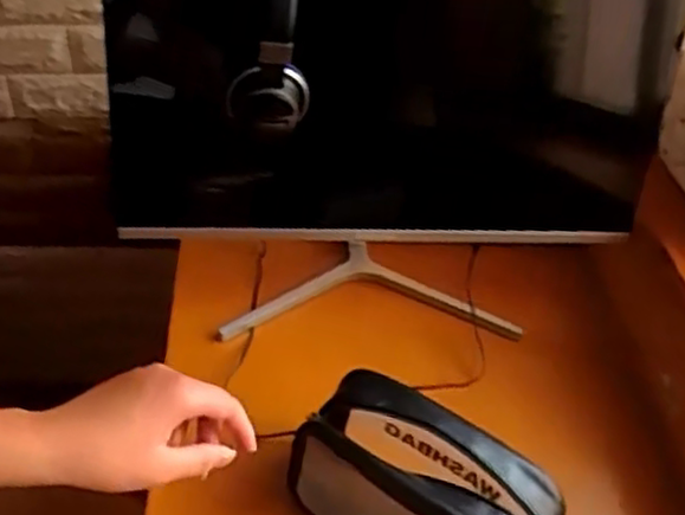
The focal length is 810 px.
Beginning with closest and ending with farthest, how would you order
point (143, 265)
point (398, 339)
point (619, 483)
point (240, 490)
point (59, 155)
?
1. point (240, 490)
2. point (619, 483)
3. point (398, 339)
4. point (59, 155)
5. point (143, 265)

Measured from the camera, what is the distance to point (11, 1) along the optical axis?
1015 mm

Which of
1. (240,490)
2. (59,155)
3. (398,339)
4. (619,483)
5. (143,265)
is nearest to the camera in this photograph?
(240,490)

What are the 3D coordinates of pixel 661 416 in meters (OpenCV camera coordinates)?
(0.298, 0.150, 0.810)

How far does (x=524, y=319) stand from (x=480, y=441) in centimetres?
26.1

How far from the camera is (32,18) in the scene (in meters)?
1.028

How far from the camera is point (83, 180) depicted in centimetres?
120.1

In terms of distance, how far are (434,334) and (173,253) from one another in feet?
1.808

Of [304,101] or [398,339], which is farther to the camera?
[398,339]

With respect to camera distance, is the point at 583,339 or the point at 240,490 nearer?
the point at 240,490

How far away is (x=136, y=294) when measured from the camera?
4.274 feet

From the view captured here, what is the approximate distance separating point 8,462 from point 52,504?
655 millimetres

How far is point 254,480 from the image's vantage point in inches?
28.06

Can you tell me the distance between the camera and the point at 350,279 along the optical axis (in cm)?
94.6

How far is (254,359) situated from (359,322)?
0.415 feet

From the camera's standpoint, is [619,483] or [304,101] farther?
[619,483]

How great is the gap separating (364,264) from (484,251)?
135 millimetres

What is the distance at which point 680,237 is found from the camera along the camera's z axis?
33.73 inches

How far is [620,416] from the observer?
2.712ft

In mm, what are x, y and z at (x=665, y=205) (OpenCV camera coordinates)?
(327, -54, 878)

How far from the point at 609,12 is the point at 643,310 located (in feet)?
2.311

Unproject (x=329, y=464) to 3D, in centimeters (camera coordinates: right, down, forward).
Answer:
(-1.2, 16.7, 65.8)

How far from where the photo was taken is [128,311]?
130.2 cm
